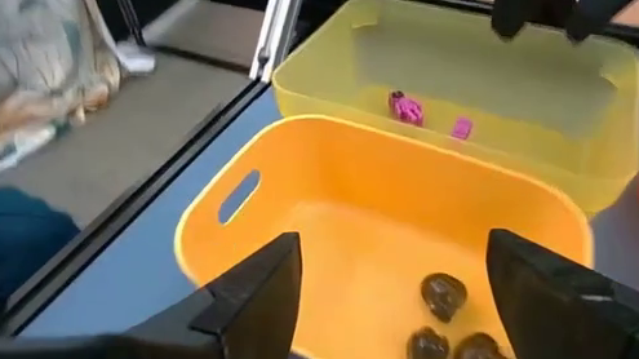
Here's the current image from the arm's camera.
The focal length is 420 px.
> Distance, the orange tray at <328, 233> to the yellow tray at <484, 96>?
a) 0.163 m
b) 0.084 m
a) 0.163 m
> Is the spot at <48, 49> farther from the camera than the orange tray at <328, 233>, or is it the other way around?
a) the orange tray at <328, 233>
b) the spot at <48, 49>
b) the spot at <48, 49>
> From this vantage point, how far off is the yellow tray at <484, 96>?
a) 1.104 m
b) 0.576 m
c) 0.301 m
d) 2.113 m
c) 0.301 m
